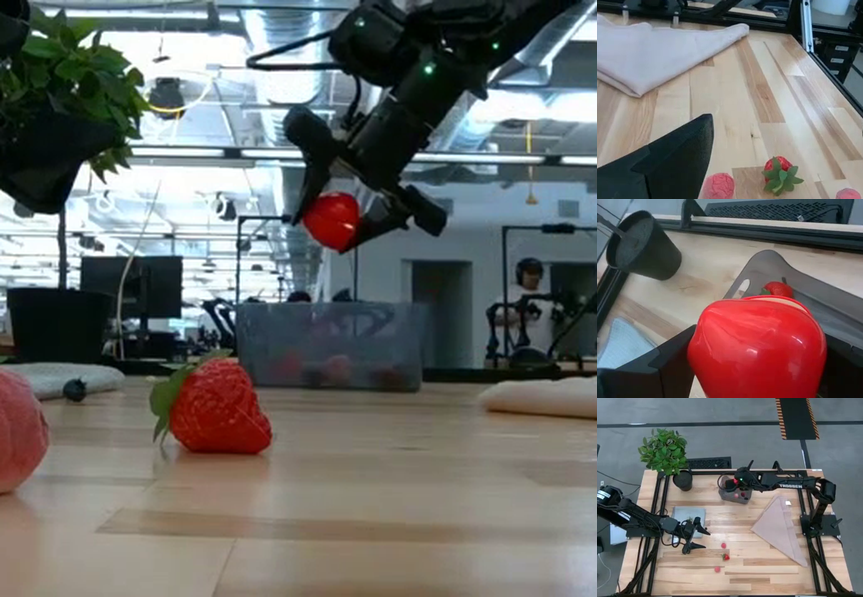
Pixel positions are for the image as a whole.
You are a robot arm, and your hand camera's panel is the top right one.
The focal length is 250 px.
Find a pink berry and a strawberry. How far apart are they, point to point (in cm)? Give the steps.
Pink berry: at (720, 189), depth ~ 22.4 cm
Strawberry: at (779, 171), depth ~ 24.6 cm
Difference in the image plane ~ 5.5 cm
Depth difference = 24.6 - 22.4 = 2.2 cm
Straight-line distance = sqrt(difference in the image plane**2 + depth difference**2) = sqrt(5.5**2 + 2.2**2) = 5.9 cm
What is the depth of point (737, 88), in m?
0.409
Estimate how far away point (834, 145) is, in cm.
34.1
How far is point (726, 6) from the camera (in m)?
0.625
